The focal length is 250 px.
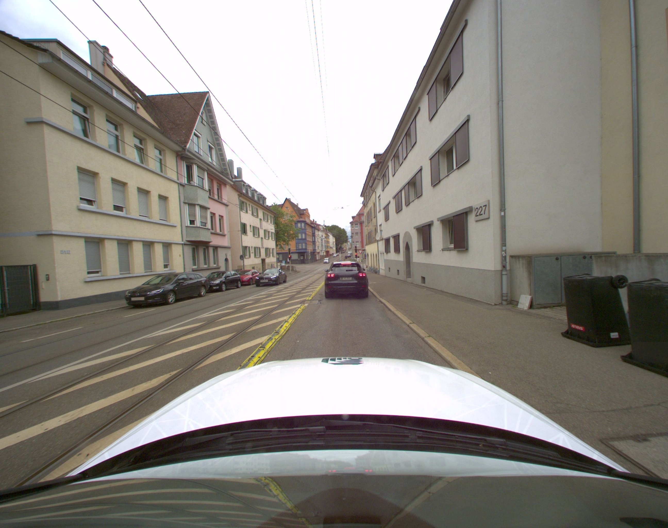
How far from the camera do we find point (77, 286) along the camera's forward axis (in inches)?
446

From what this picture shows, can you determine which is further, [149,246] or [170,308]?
[149,246]

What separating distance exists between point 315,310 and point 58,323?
28.6ft

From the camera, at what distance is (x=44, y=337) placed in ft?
21.8

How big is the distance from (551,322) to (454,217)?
4.84 meters

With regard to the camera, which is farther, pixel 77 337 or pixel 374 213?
pixel 374 213

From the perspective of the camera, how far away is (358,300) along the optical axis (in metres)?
10.8

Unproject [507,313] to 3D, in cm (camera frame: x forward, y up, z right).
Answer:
(617, -123, 417)

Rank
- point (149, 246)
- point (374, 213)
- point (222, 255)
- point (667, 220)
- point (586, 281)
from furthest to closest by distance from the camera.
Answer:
point (374, 213) → point (222, 255) → point (149, 246) → point (667, 220) → point (586, 281)

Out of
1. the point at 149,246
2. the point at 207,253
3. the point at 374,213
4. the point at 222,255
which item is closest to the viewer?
the point at 149,246

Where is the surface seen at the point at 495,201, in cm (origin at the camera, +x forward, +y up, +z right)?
(702, 167, 441)

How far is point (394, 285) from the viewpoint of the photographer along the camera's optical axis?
15745mm

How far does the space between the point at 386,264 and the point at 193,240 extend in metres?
16.6

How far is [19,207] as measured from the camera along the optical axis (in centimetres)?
1049

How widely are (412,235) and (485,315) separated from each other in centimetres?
898

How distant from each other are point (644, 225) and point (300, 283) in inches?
771

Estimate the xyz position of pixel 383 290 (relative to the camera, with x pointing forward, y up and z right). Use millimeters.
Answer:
(13223, -1481, 2378)

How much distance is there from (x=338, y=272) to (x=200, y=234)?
1536cm

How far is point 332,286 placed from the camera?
34.8ft

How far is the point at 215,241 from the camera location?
24493 mm

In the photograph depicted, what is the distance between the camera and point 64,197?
10992 mm

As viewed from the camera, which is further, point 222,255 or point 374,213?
point 374,213

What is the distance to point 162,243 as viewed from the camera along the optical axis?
1696 centimetres
